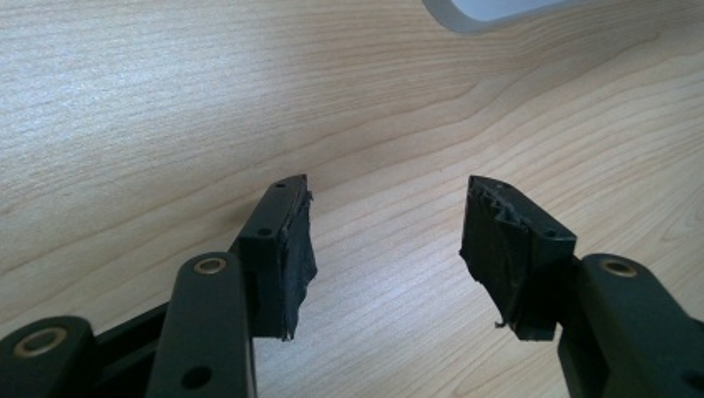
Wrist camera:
Is pixel column 470, row 166 located more distant from the camera compared to pixel column 110, row 244? (yes/no)
Yes

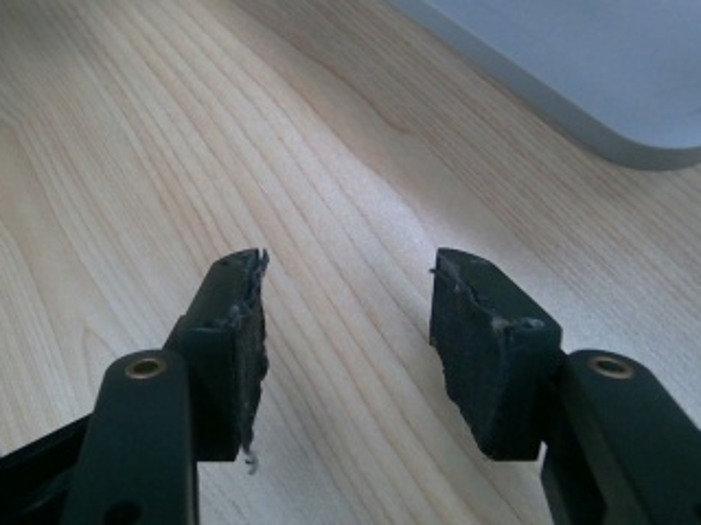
Is pixel column 364, row 171 located more distant from the camera compared to pixel column 621, row 127? (yes/no)
Yes

